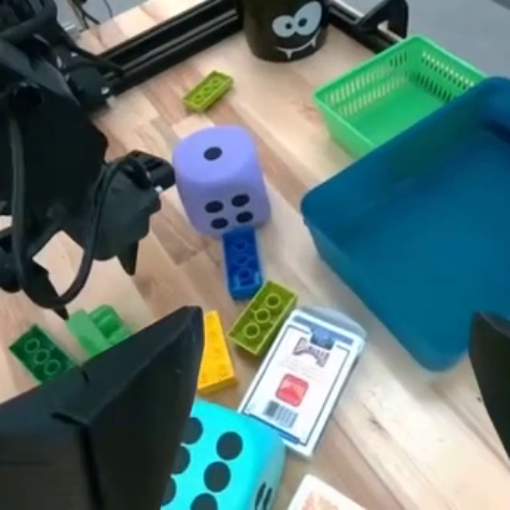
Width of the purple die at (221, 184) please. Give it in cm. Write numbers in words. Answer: Seven centimetres
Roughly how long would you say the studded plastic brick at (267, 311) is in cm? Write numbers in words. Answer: Six centimetres
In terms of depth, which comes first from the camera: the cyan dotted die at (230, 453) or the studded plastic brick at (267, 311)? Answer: The cyan dotted die
